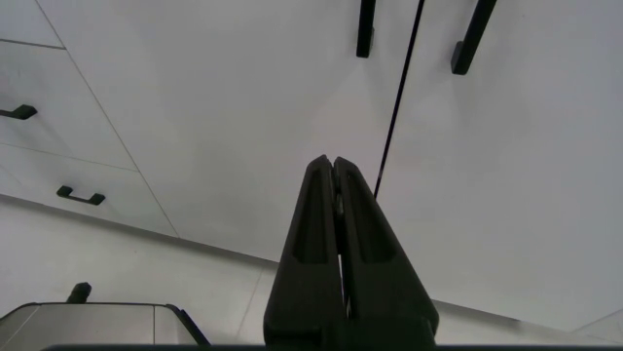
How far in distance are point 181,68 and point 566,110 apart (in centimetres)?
39.0

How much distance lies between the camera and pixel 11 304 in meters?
0.697

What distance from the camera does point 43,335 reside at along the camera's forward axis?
45.8 cm

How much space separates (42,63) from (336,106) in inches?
15.43

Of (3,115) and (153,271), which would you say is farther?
(153,271)

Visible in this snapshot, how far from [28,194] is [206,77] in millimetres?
744

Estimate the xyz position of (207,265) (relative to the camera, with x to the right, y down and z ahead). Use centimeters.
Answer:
(-23.9, 20.9, 74.0)

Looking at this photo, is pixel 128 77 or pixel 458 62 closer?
pixel 458 62

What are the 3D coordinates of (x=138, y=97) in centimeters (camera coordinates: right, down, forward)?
(-22.3, -10.5, 40.8)

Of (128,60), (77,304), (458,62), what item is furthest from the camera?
(77,304)

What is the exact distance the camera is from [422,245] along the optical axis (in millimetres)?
504

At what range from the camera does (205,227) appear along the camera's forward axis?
2.146ft

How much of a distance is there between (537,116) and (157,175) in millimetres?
549

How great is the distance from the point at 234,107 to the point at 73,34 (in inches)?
7.79

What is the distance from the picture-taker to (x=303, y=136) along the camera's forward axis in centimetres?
38.7

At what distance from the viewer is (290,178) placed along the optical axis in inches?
17.97

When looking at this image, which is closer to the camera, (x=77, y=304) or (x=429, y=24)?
(x=429, y=24)

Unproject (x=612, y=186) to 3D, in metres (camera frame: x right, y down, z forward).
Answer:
(0.325, 0.010, 0.331)

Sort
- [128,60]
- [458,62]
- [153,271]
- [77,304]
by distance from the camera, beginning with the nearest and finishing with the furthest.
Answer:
[458,62] < [128,60] < [77,304] < [153,271]

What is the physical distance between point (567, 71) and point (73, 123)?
63.3cm

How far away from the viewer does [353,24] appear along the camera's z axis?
0.270 m

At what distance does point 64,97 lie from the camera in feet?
1.469

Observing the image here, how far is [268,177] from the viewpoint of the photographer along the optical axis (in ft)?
1.534
